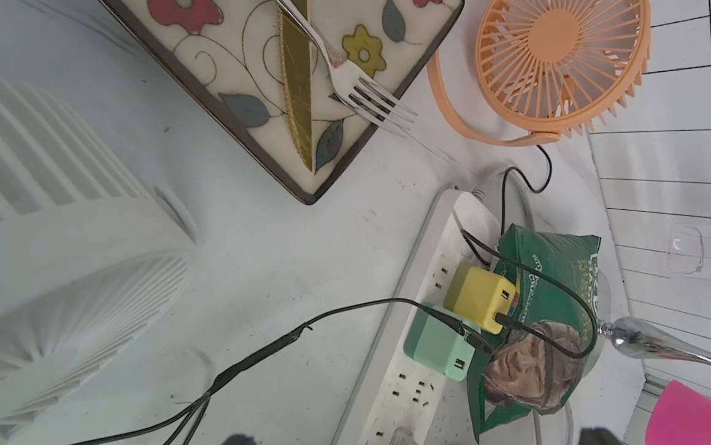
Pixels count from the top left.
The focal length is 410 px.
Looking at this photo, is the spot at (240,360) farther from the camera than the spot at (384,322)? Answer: No
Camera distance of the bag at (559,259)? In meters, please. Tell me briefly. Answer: Its depth is about 0.365 m.
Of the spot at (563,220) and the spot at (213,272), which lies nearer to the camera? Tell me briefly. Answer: The spot at (213,272), by the look of it.
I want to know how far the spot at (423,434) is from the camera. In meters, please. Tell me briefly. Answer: The spot at (423,434) sits about 0.359 m away.
